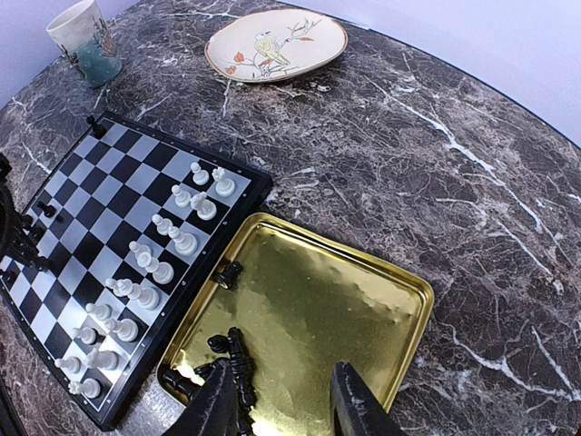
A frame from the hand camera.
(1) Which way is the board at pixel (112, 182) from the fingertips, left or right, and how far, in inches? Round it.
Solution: 7 inches to the left
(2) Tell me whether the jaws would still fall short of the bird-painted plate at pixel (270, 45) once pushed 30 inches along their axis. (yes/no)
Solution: no
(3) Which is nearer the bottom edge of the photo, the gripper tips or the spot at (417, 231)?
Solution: the gripper tips
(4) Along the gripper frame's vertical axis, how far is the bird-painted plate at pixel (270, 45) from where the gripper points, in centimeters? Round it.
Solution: 14 centimeters up
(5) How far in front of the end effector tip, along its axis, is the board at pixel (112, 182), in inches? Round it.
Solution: around 9 inches
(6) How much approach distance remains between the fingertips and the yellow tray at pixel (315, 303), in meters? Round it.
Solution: around 0.13 meters
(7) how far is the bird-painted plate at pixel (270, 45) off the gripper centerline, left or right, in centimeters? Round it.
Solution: 2 centimeters to the left
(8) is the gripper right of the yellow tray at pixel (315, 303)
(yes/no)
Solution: no
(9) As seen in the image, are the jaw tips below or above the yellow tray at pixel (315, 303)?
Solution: below
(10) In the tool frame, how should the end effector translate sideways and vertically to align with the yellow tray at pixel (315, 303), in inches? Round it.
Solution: 1 inch to the right / 3 inches down
